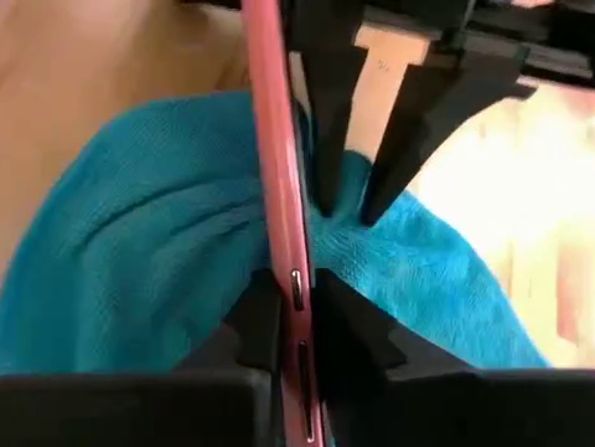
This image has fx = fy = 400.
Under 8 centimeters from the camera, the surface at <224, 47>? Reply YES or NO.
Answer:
NO
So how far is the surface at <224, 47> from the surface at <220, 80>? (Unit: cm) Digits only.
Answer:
1.7
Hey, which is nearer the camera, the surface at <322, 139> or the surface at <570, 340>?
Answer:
surface at <322, 139>
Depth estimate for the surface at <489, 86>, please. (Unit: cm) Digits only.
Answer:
14.8
